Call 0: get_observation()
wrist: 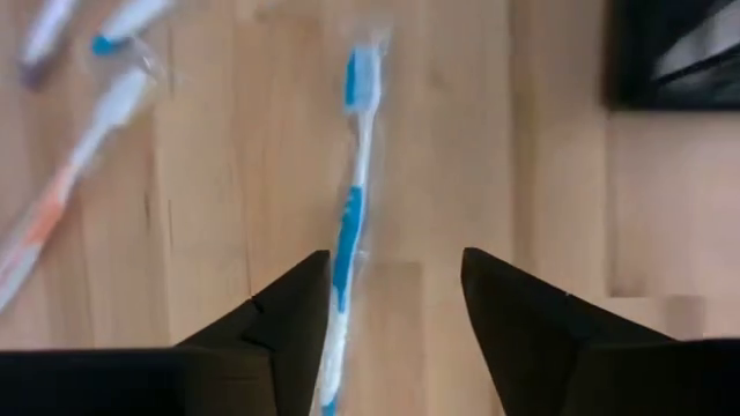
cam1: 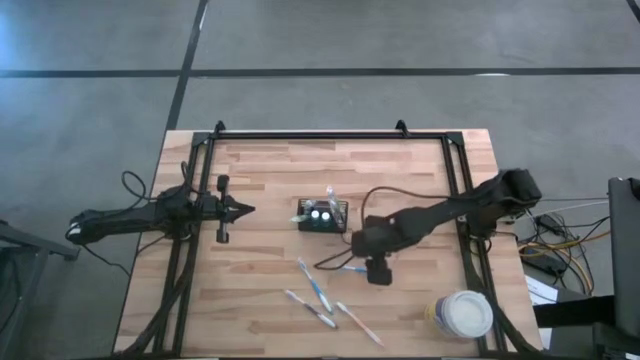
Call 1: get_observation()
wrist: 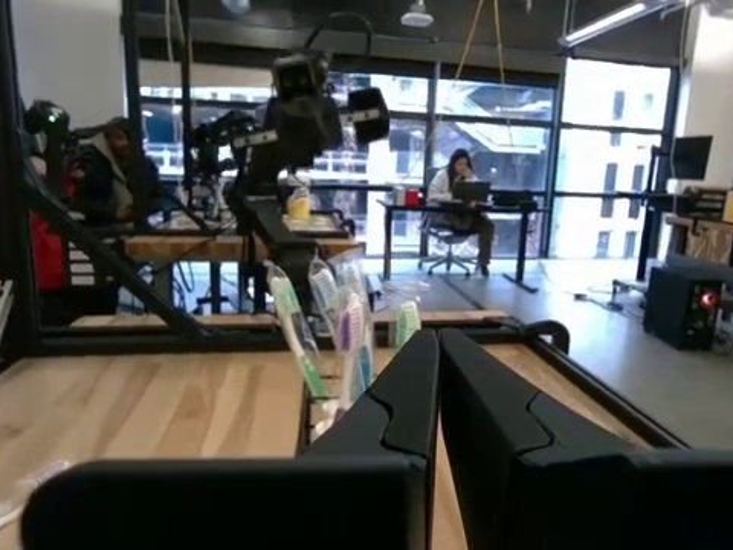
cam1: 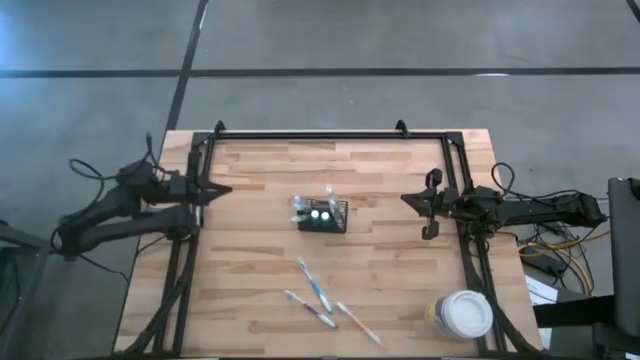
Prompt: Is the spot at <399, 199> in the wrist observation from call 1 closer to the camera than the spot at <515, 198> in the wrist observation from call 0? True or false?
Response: false

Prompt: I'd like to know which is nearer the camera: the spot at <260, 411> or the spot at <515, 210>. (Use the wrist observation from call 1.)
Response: the spot at <260, 411>

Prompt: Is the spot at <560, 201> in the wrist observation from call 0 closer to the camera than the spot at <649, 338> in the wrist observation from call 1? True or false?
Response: true

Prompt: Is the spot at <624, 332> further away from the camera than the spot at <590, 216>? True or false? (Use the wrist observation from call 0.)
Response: false

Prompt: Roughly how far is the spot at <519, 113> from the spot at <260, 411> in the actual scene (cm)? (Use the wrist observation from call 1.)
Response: 456.5 centimetres

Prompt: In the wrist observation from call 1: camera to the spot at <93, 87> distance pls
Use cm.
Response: 348.0 centimetres

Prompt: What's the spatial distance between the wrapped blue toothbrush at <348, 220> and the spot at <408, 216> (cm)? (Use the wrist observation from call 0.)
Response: 3.0 centimetres

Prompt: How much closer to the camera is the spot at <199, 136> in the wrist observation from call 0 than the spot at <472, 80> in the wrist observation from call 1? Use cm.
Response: 422.1 centimetres

